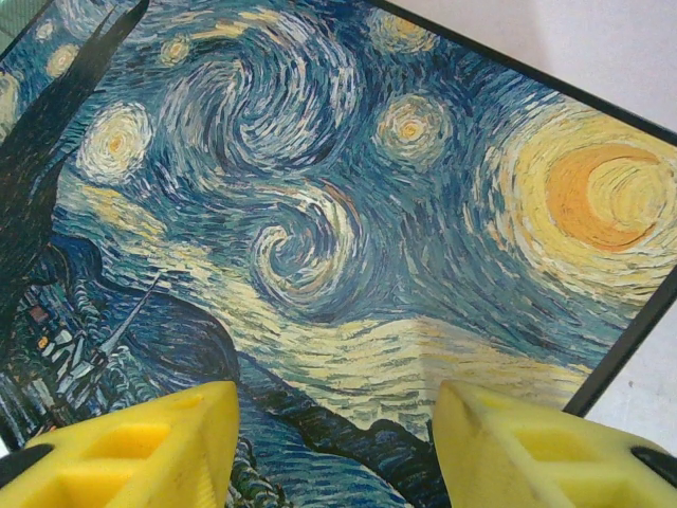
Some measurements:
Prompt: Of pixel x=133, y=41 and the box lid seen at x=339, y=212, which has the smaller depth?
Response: the box lid seen at x=339, y=212

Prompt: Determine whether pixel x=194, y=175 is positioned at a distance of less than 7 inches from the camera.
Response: no

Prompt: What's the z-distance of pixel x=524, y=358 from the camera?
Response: around 6.5 inches

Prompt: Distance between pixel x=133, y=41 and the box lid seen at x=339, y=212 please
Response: around 7.9 inches

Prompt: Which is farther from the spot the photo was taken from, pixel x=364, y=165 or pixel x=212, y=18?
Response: pixel x=212, y=18

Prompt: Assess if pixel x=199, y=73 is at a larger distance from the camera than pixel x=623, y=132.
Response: yes

